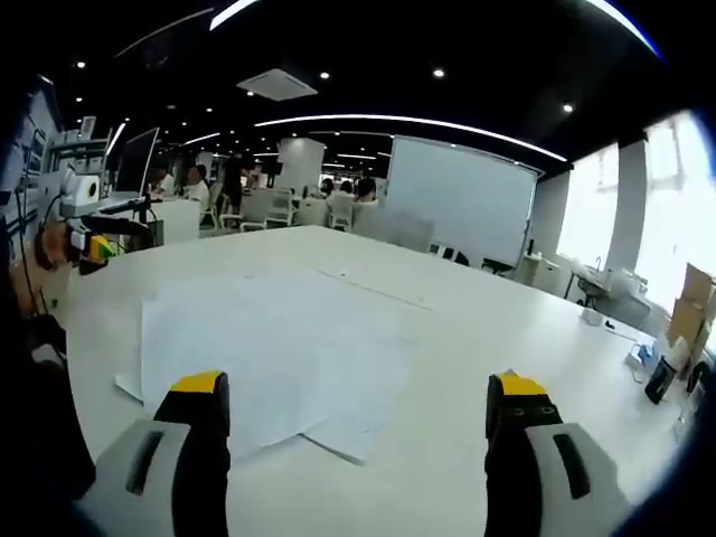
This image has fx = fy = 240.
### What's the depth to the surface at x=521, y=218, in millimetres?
I'd say 1158 mm.

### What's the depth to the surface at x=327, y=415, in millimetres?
I'd say 201 mm.

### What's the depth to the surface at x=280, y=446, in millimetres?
I'd say 153 mm.

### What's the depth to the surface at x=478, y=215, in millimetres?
I'd say 1238 mm.

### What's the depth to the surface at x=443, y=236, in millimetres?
I'd say 1330 mm.

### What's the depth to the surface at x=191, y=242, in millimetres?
I'd say 633 mm.

